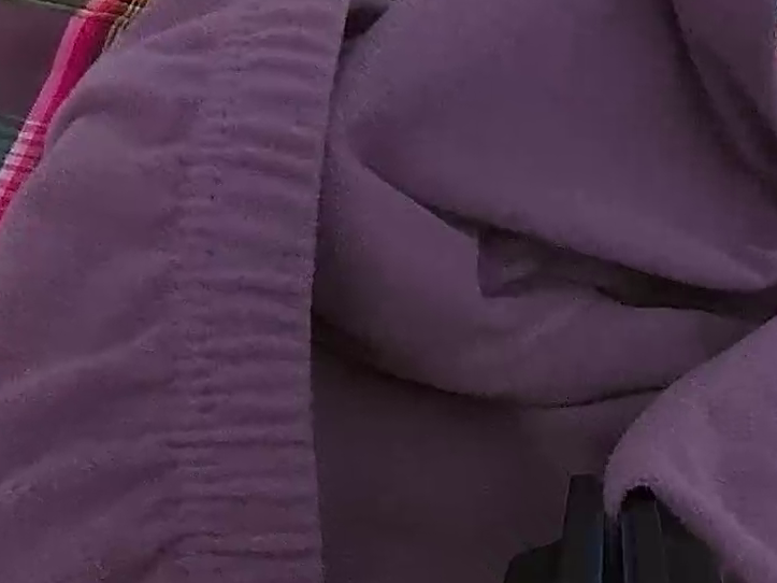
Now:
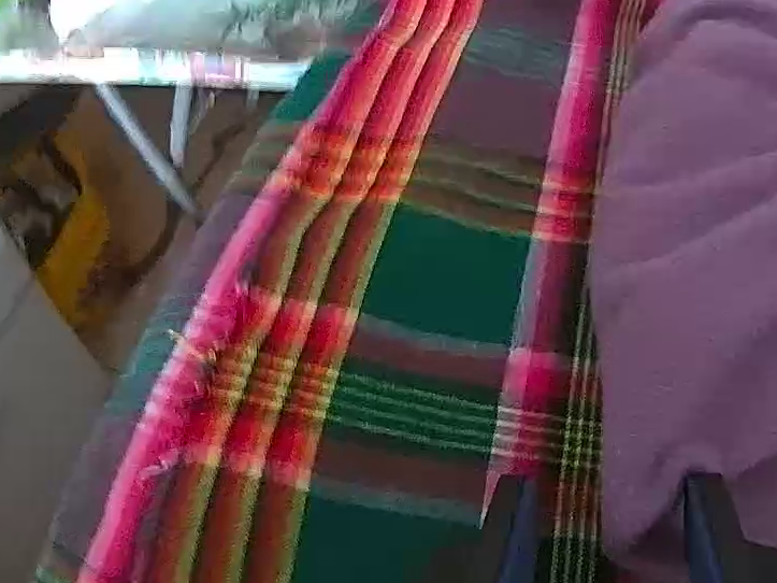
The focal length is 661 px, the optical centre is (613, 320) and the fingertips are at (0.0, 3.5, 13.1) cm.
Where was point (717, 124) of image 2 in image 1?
[38, 301]
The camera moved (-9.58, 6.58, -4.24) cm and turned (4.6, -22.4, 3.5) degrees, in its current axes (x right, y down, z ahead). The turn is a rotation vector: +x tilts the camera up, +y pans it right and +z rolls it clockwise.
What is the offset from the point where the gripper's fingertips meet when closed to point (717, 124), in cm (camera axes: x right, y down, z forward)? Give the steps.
In image 1: (38, 301)
Lens distortion: too large to triangulate
Estimated depth ≈ 16.2 cm
Right of the camera ≈ 2.7 cm
Down from the camera ≈ -5.0 cm
Offset = (right, down, depth) - fingertips = (2.7, -5.0, 16.2) - (0.0, 3.5, 13.1) = (2.7, -8.5, 3.1) cm
If I closed now, would that point be between the fingertips? no
